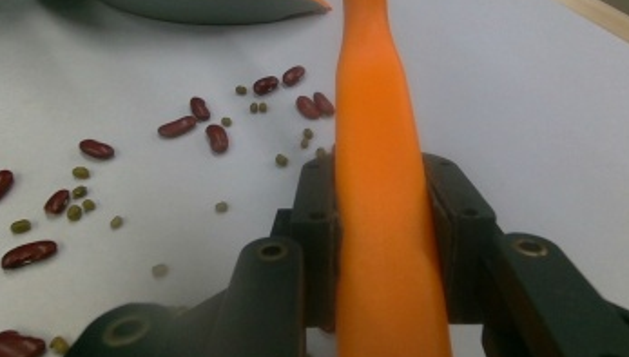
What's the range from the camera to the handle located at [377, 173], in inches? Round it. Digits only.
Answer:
3
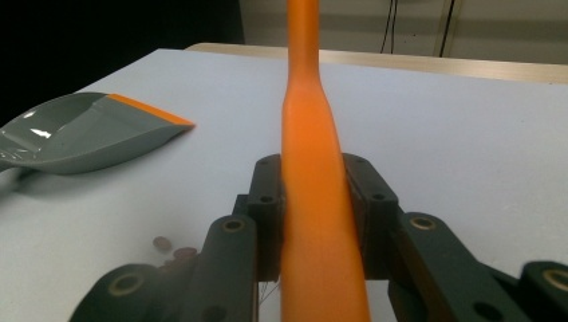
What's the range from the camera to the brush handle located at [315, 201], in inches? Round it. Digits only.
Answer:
3
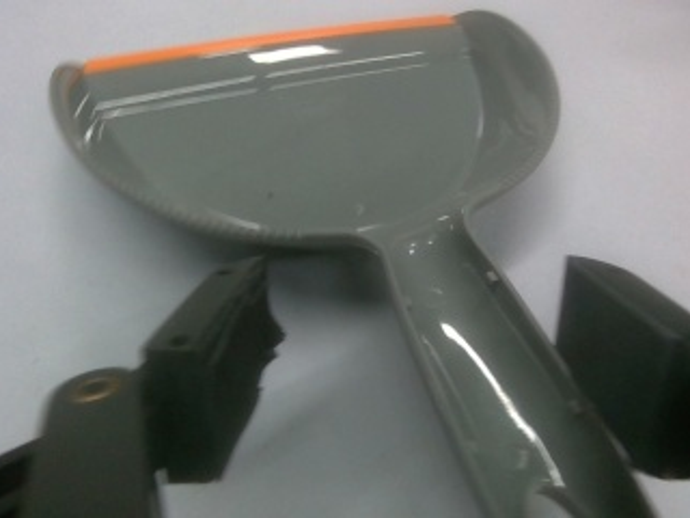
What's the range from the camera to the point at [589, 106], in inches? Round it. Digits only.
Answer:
8
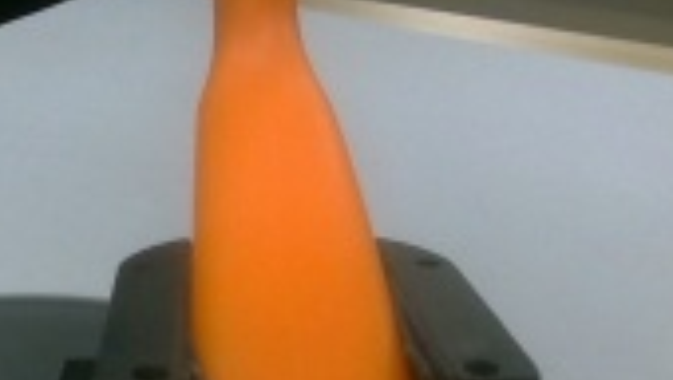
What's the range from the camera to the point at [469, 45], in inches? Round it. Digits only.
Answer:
18
